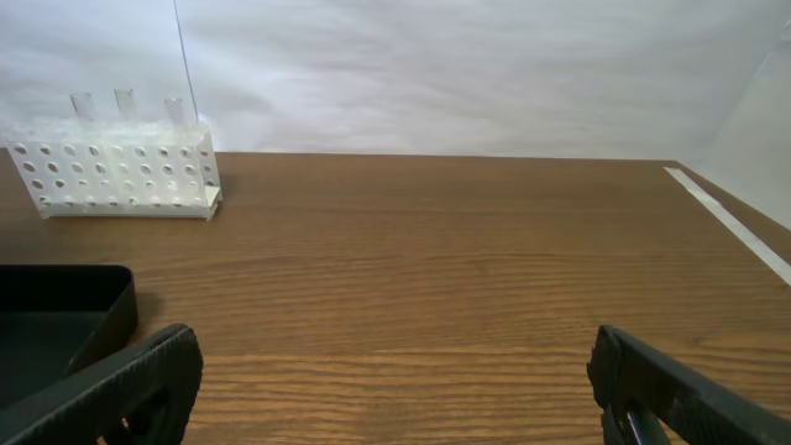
The sideways correction needed to align the end effector with the black tray at pixel (67,303) is 265 millimeters left.
Measured along the approach axis, the fingertips are short of the white perforated rack at pixel (116,168) by 289 millimeters.
The side of the gripper that the white perforated rack at pixel (116,168) is on is the left.
